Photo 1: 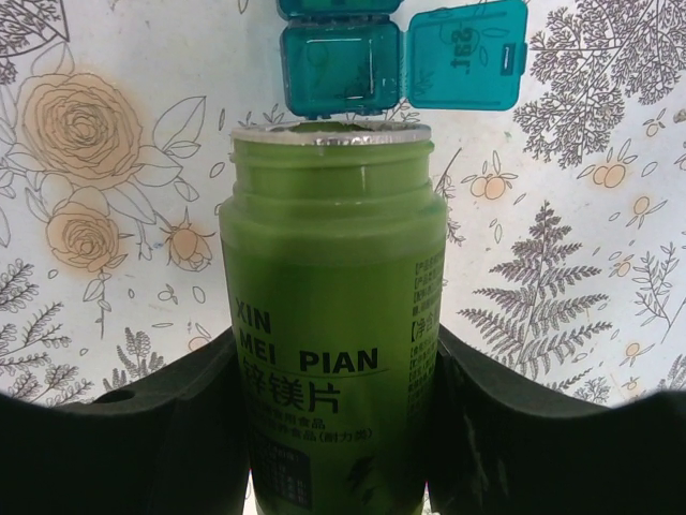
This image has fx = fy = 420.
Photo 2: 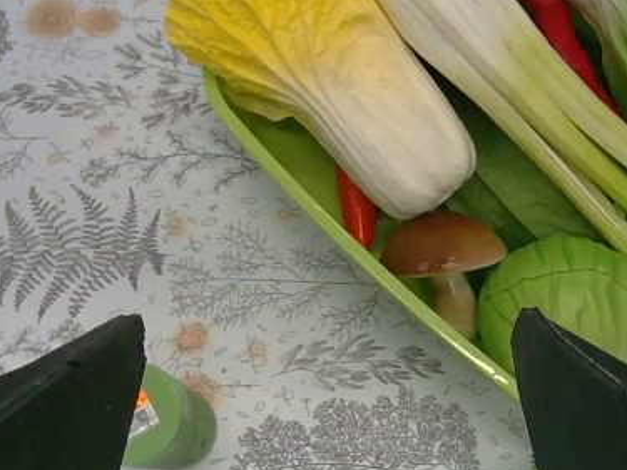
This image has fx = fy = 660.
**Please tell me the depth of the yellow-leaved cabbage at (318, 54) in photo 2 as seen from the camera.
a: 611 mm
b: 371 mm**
b

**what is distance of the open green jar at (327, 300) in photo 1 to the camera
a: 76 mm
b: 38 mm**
a

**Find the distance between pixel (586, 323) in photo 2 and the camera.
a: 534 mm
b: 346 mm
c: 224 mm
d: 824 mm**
b

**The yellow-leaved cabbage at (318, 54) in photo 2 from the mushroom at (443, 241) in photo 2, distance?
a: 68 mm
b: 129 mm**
b

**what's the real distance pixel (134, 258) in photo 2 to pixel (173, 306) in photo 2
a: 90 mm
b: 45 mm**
b

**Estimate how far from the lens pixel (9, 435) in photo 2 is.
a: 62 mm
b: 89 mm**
b

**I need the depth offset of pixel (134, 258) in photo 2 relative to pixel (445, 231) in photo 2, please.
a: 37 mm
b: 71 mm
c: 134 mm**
b

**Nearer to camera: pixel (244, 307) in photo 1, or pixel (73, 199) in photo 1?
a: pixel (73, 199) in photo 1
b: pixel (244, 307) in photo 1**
b

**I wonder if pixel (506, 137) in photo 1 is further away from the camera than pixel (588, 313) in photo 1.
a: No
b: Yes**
a

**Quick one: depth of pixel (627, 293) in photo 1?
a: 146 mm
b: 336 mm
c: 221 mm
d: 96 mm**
c

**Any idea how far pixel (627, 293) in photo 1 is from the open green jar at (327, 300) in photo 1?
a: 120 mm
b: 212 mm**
b

